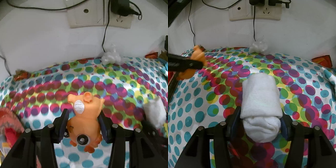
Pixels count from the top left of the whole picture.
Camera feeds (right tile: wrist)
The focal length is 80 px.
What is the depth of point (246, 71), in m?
0.183
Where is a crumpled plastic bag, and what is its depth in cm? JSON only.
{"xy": [258, 47], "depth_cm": 21.5}
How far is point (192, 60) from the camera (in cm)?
9.9
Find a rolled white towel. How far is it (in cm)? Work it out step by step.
Pixel: (260, 95)
Edges: (241, 106), (281, 109)
Apparent size = sqrt((281 - 241)**2 + (109 - 106)**2) = 40 px
Actual size ~ 4.7 cm
Depth = focal length * actual size / apparent size = 80 * 4.7 / 40 = 9.4 cm
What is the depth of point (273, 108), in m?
0.083
